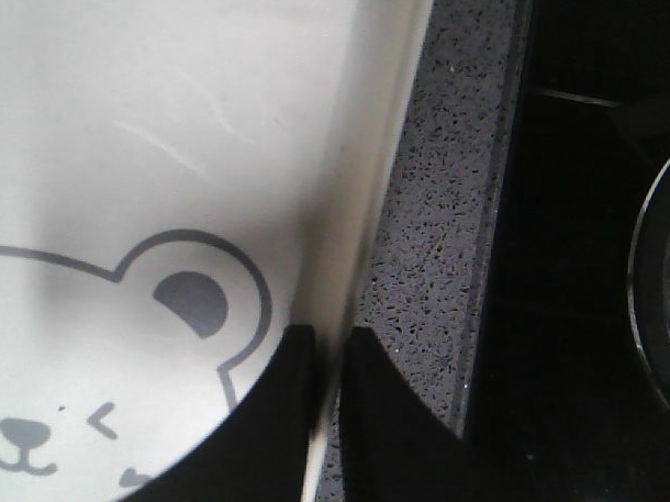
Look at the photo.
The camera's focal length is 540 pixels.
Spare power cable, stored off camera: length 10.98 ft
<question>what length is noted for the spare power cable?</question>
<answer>10.98 ft</answer>
<question>At what distance from the camera does the black cooktop at pixel x=594, y=205 appear? In inches, please.</question>
<answer>9.6 inches</answer>
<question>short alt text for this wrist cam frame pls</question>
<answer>White item with cartoon bear face beside speckled strip</answer>
<question>Please determine how far apart the surface at x=333, y=199 and the black cooktop at pixel x=594, y=205 are. In inches, please.</question>
<answer>6.1 inches</answer>
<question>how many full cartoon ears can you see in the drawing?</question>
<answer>One</answer>
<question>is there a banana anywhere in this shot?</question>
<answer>No, there's no banana in view.</answer>
